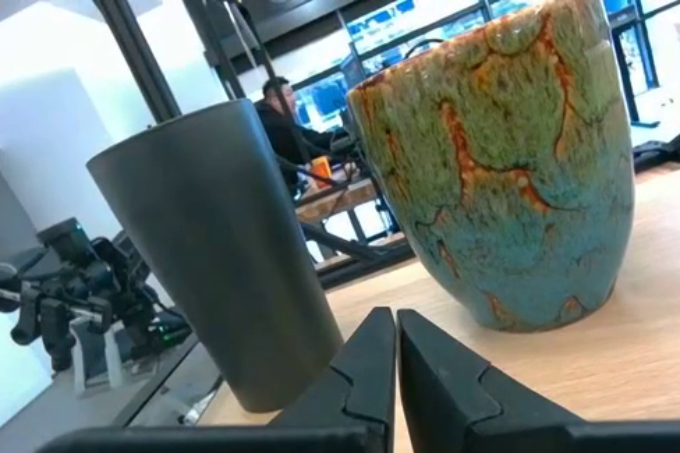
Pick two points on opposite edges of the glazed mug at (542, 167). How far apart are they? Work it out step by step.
Real size ~ 8.6 cm
Edges: (400, 224), (630, 132)
Size in the image = sqrt((630 - 400)**2 + (224 - 132)**2) = 248 px
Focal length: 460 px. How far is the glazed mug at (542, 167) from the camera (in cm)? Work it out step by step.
Depth = focal length * real size / size in the image = 460 * 8.6 / 248 = 16.0 cm
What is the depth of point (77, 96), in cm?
379.6
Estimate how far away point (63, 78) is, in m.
3.764
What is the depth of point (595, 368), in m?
0.152
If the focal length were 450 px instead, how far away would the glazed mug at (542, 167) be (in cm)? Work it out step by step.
Depth = focal length * real size / size in the image = 450 * 8.6 / 248 = 15.6 cm
